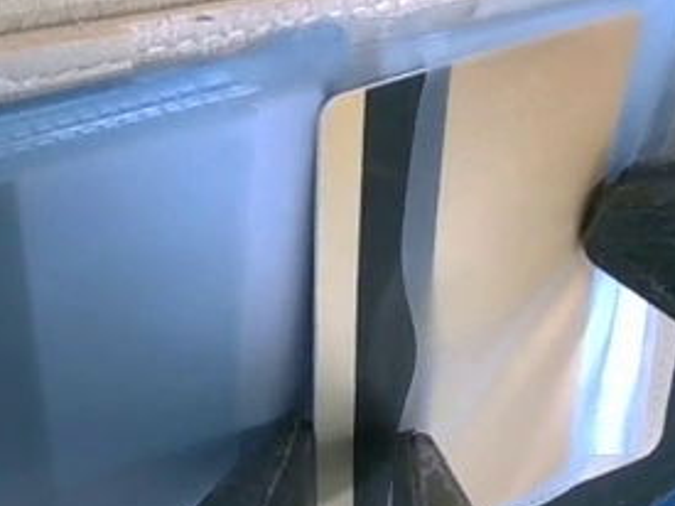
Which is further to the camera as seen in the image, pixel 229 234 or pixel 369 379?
pixel 369 379

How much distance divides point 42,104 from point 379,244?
0.051 metres

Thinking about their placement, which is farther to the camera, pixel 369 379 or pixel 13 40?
pixel 369 379

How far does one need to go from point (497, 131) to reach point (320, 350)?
0.124ft

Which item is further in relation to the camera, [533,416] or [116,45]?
[533,416]

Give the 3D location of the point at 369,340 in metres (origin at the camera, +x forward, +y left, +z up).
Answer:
(0.149, -0.005, -0.012)

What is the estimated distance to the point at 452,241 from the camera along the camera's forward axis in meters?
0.149

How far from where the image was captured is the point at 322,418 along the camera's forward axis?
0.150 m

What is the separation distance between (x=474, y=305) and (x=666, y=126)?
4.2 centimetres

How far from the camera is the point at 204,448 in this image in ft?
0.480

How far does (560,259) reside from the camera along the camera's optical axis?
0.539ft

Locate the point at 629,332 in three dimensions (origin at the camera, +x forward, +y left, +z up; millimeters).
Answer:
(185, -52, -14)

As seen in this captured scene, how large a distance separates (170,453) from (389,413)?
3.4 centimetres

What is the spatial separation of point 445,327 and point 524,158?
2.8 cm

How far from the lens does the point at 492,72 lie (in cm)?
13.5

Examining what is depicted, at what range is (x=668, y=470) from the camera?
23.5cm

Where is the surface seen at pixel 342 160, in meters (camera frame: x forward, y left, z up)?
(0.129, -0.001, 0.011)

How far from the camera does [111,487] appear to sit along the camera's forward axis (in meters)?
0.140

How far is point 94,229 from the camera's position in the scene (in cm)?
11.8

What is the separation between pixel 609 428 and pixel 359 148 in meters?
0.099

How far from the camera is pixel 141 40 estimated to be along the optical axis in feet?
0.348

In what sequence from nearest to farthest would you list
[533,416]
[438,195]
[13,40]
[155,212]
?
[13,40] < [155,212] < [438,195] < [533,416]

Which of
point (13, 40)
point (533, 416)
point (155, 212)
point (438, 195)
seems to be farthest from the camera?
point (533, 416)
